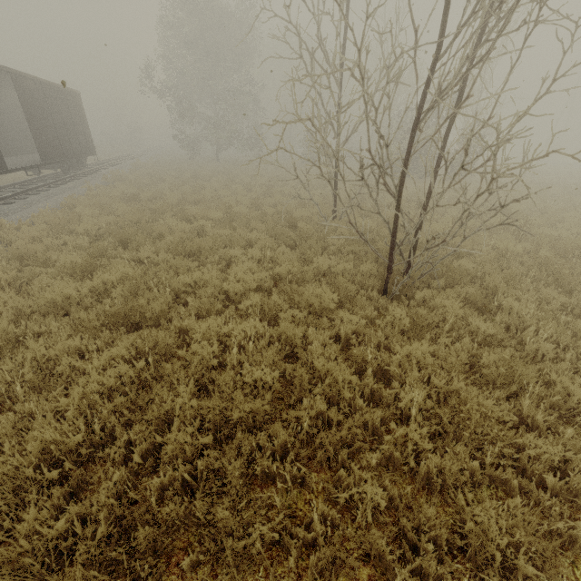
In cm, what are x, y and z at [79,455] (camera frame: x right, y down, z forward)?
(-232, 181, 320)

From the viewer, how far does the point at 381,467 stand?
3.22 m

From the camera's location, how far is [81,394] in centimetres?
337

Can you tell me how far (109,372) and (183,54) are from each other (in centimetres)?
2807

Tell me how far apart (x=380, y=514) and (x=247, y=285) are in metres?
4.29

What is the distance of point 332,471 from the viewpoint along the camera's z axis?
10.4 ft

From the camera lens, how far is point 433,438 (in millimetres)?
3541

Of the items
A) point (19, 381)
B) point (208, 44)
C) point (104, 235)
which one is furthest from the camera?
point (208, 44)

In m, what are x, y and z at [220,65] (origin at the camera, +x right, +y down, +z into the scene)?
(-6.25, -19.96, 25.81)

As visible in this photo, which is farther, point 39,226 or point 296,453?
point 39,226

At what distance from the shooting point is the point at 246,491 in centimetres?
288

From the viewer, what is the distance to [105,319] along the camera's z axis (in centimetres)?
484

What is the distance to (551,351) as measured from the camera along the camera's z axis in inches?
177

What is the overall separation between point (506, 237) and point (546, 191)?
11212 mm

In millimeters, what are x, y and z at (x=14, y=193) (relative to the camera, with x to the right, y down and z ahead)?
(-11781, -4134, 12422)

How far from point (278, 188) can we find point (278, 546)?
16.0 metres

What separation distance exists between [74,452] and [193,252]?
229 inches

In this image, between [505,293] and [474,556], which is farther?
[505,293]

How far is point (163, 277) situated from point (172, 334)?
5.65 feet

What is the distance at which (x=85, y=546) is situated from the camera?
225 centimetres

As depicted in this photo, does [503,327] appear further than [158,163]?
No

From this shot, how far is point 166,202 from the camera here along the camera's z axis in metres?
12.1

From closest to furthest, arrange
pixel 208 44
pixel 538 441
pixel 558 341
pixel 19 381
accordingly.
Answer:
1. pixel 538 441
2. pixel 19 381
3. pixel 558 341
4. pixel 208 44
